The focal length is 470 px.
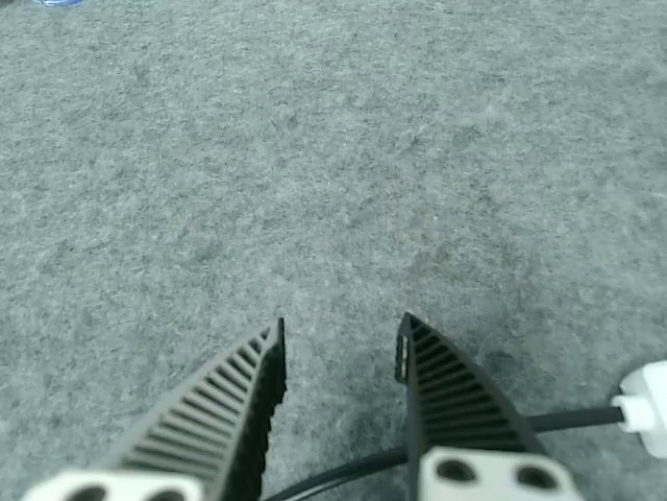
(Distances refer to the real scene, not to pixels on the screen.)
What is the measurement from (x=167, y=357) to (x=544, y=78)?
0.244 m

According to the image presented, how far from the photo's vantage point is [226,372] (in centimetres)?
10.3

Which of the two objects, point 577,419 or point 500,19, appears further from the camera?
point 500,19

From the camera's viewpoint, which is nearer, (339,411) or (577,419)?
(577,419)

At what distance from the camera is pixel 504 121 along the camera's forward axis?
0.249 m

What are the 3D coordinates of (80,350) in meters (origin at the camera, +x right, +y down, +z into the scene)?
(-0.106, 0.041, 0.199)

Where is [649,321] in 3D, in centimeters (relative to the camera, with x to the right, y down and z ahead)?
(12.5, 2.8, 18.5)

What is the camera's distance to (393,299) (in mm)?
199

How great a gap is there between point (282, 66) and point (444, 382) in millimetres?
242

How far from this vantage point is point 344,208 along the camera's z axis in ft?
0.743

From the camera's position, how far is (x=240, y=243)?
8.66 inches

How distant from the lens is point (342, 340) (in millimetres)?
191

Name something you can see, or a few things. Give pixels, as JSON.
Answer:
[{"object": "black cord", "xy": [344, 476]}]

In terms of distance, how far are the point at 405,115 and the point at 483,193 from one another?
6.5 centimetres

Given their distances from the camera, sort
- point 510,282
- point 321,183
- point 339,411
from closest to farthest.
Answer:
point 339,411, point 510,282, point 321,183

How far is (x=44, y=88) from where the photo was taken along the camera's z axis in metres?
0.296

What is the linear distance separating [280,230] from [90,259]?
0.091 metres

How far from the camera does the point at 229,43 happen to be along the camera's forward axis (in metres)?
0.305
